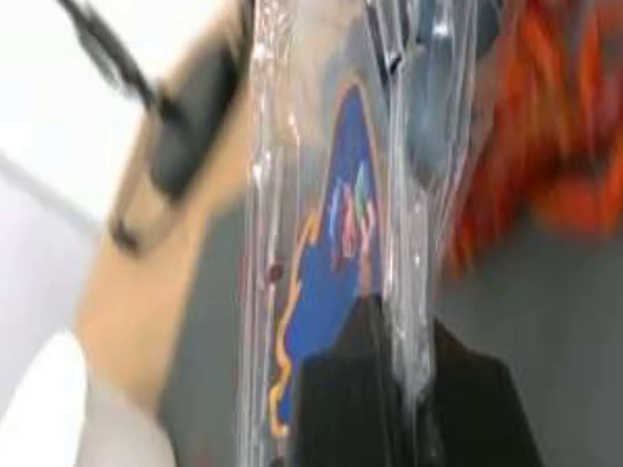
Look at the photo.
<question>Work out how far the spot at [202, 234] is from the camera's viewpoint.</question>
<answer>about 25.1 in</answer>
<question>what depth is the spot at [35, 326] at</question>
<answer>about 51.2 in</answer>
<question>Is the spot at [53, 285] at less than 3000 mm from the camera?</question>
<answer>yep</answer>
